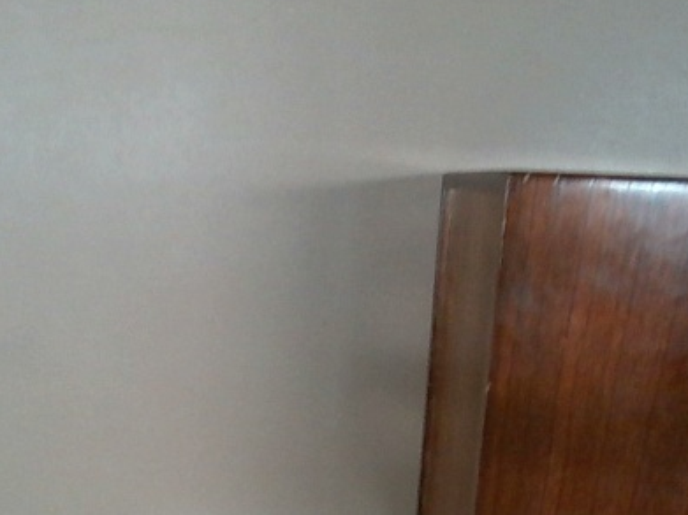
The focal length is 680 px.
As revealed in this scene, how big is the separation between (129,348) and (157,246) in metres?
0.09

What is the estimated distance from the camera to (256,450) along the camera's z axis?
58.8cm

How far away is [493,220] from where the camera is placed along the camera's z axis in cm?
38.3

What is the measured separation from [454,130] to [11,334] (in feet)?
1.35

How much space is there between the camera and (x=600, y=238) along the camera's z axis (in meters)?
0.36

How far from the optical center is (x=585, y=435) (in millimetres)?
370

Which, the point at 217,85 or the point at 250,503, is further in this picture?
the point at 250,503

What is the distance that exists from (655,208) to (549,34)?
0.24 m

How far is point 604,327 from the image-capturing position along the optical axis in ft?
1.19

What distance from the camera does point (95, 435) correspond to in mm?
585

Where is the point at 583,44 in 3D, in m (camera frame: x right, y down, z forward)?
(0.182, -0.162, 0.555)

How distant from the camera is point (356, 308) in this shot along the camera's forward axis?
575 mm

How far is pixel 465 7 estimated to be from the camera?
0.55m

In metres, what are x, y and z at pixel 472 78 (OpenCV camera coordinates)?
(0.099, -0.138, 0.556)

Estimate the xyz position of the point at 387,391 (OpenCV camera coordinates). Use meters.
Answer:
(0.037, 0.116, 0.583)

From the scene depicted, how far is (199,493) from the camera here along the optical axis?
0.59 metres

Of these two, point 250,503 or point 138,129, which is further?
point 250,503

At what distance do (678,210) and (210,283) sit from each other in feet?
1.17

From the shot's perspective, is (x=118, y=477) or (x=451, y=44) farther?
(x=118, y=477)

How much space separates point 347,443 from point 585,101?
34.0 centimetres

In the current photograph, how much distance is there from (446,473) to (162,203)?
311 millimetres
